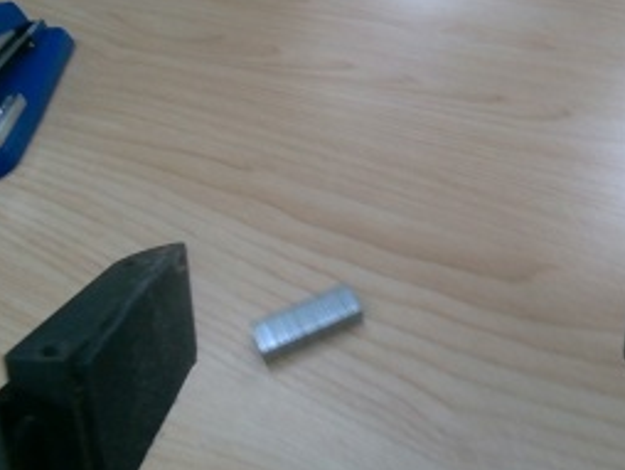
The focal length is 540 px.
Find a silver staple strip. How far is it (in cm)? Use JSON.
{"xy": [323, 313], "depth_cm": 18.0}
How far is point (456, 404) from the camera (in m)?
0.163
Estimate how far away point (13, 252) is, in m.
0.220
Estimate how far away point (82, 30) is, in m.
0.349
